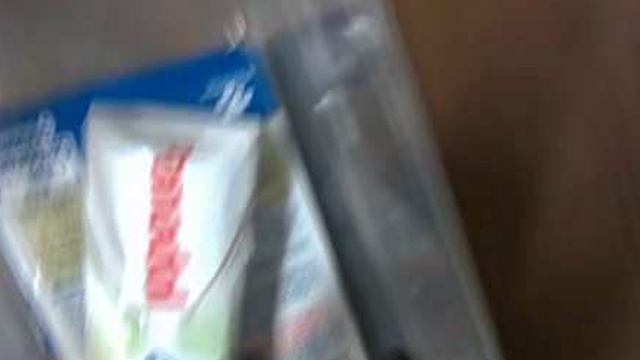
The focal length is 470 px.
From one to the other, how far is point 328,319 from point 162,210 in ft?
0.272

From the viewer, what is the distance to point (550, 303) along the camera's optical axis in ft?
0.843

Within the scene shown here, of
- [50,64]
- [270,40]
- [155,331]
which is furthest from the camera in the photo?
[270,40]

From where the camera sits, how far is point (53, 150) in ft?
0.512

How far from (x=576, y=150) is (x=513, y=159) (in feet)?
0.141

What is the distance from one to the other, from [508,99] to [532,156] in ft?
0.110

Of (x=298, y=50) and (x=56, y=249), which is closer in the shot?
(x=56, y=249)

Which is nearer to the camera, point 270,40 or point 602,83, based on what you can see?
point 270,40

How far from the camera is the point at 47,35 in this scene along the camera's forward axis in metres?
0.183

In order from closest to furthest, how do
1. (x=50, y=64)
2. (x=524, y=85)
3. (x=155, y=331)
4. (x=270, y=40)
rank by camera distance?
(x=155, y=331) < (x=50, y=64) < (x=270, y=40) < (x=524, y=85)

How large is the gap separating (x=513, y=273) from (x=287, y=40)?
16.6cm

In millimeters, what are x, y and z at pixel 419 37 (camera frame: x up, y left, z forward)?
(69, -48, 232)

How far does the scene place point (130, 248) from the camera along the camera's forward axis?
13.6cm

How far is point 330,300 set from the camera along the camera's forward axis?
185mm

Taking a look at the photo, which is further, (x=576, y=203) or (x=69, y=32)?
(x=576, y=203)

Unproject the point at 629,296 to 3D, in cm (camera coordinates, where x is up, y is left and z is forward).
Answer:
(-7.0, -18.5, 27.5)

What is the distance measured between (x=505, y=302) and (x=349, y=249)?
9.6cm

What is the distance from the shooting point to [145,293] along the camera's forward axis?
137 mm

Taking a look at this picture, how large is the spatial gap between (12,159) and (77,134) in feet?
0.071

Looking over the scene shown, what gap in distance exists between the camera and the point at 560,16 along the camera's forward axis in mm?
257

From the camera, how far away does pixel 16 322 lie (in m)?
0.178

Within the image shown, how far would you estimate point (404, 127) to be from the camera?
0.229 meters

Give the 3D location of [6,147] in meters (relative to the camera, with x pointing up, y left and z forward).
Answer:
(0.010, 0.101, 0.153)
